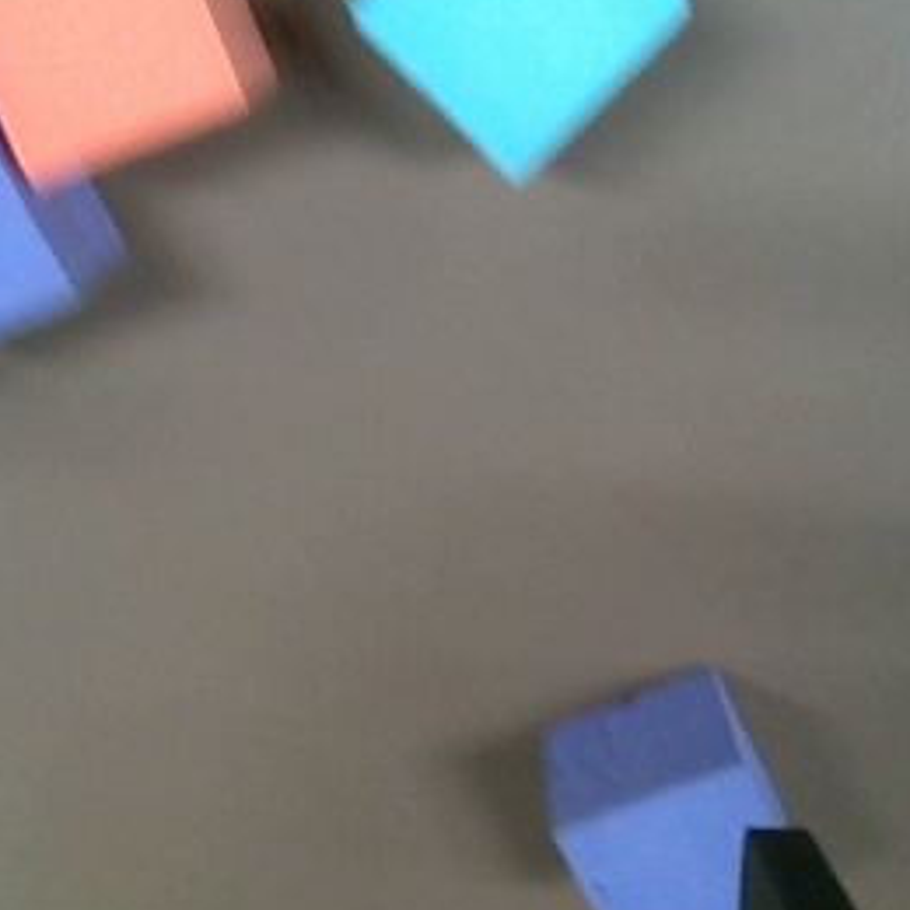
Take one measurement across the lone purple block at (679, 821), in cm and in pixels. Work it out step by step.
Actual span ≈ 6.4 cm
Edge pixels: (572, 871), (772, 778)
Span in pixels = sqrt((772 - 572)^2 + (871 - 778)^2) = 221 px
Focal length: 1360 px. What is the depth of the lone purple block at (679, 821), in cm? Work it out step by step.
Depth = focal length * actual span / span in pixels = 1360 * 6.4 / 221 = 39.4 cm
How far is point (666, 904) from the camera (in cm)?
39.9
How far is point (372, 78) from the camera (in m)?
0.391
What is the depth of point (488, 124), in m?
0.334
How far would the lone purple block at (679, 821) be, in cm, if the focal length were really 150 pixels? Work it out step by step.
Depth = focal length * actual span / span in pixels = 150 * 6.4 / 221 = 4.3 cm
